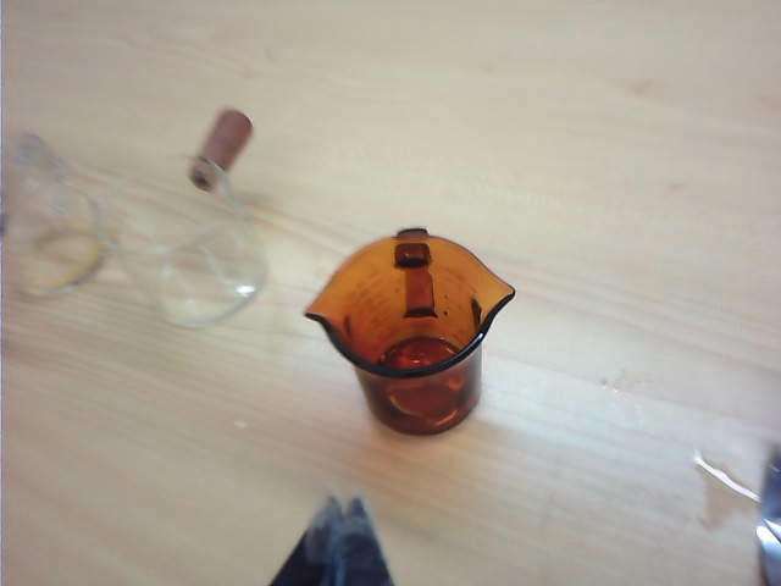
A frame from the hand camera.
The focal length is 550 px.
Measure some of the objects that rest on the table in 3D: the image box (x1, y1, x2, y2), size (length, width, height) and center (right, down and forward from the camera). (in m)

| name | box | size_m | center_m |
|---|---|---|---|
| amber glass measuring cup | [306, 228, 515, 433] | [0.059, 0.057, 0.062] | [0.010, 0.020, 0.213] |
| clear glass cup | [96, 156, 267, 327] | [0.131, 0.071, 0.043] | [-0.117, -0.045, 0.292] |

